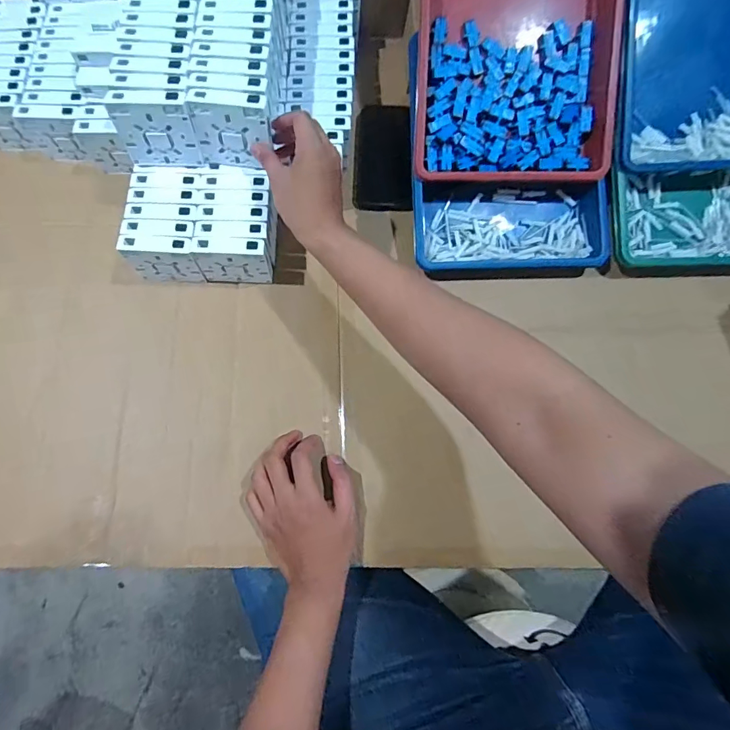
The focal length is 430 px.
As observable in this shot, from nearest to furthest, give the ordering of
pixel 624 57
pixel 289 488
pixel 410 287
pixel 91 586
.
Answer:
pixel 410 287 < pixel 289 488 < pixel 624 57 < pixel 91 586

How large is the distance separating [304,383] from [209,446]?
140mm

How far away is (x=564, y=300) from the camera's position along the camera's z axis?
2.096 ft

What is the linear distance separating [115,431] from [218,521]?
0.548ft

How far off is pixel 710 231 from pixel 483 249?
288 millimetres

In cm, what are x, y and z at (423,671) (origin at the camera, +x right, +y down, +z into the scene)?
(5.2, 30.0, 46.9)

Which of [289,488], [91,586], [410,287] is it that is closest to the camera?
[410,287]

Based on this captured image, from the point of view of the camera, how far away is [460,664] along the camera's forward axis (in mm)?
483

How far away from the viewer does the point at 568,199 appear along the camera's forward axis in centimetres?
58.7

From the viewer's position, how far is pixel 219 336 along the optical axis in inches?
21.57

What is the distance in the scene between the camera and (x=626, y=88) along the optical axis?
0.525m

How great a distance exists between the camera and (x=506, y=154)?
549mm

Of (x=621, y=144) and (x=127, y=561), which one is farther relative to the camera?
(x=621, y=144)

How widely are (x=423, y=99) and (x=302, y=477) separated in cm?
46.6

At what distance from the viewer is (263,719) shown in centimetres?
36.9

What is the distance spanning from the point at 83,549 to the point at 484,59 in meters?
0.760

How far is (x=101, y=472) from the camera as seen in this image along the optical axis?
0.497 m

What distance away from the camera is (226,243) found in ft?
1.561

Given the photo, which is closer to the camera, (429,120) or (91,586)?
(429,120)

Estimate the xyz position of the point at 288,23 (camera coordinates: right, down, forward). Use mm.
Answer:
(-106, -463, 536)

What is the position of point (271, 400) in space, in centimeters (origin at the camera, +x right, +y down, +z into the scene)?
(-12.1, 4.3, 53.9)

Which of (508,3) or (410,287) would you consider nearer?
(410,287)

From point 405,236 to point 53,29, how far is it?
56.4cm
